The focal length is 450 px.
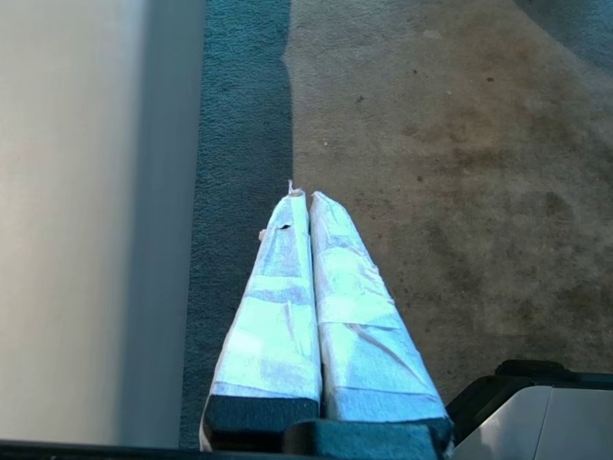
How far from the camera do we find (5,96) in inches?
9.49

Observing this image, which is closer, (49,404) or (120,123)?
(49,404)

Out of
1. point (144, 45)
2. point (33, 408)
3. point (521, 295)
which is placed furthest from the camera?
point (521, 295)

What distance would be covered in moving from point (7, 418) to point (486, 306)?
0.637 metres

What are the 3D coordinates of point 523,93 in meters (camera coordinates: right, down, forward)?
(0.354, -0.223, 0.766)

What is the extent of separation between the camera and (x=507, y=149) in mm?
744

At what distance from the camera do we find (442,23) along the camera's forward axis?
2.568 feet

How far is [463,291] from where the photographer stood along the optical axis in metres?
0.693

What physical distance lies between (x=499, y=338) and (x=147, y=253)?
1.887ft

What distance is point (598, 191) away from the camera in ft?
2.428

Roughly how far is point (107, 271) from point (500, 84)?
2.389 ft

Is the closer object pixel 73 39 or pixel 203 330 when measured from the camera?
pixel 73 39

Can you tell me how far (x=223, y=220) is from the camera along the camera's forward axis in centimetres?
68.7

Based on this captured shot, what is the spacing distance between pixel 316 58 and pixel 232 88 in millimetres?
149

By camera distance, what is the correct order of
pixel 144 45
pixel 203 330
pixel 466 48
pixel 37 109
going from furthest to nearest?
pixel 466 48, pixel 203 330, pixel 144 45, pixel 37 109

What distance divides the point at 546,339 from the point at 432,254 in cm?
20.4

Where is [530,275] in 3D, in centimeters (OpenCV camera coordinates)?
(33.6, 7.0, 70.5)

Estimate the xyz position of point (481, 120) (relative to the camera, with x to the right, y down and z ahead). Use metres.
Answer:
(0.282, -0.178, 0.752)

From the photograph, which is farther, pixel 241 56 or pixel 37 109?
pixel 241 56

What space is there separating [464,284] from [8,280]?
0.618m

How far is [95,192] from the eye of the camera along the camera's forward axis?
0.245 metres

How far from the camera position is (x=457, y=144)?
2.427 feet

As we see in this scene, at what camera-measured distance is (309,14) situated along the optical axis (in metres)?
0.770
